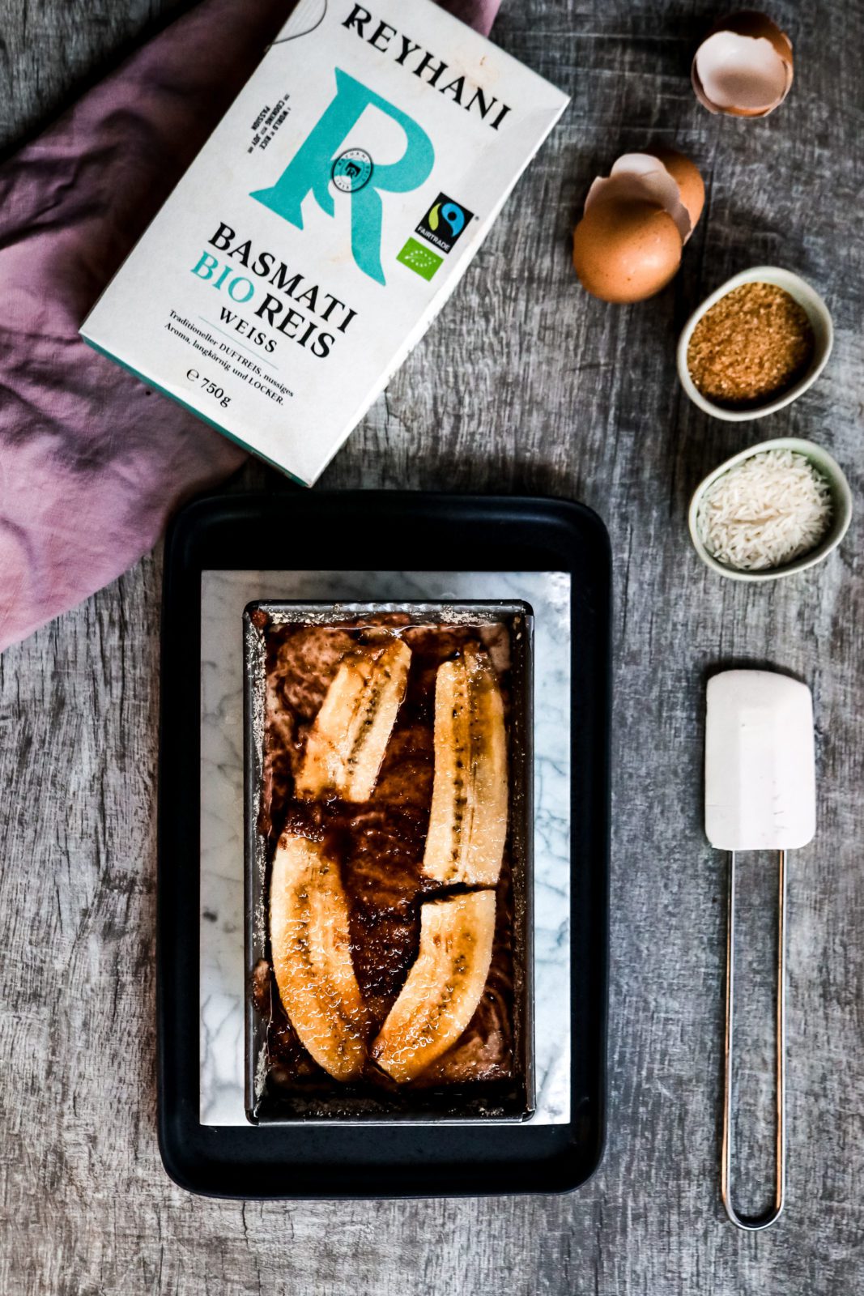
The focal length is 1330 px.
How much distance separates the camera from the black baking tray seen at x=177, y=844 (cm)? Digits only. 68.7
How much distance separates the camera from the white silicone spatula (cm)? Digits only. 68.7
How much distance separates the camera from the white ceramic bowl seen at x=805, y=559 (cm)? Digits only. 67.8
How much distance separates the camera from the halved banana seen at x=317, y=958 (cm)? Digits only. 63.6
How much distance separates the camera from the metal loaf pan (cm)? Digits only. 63.0
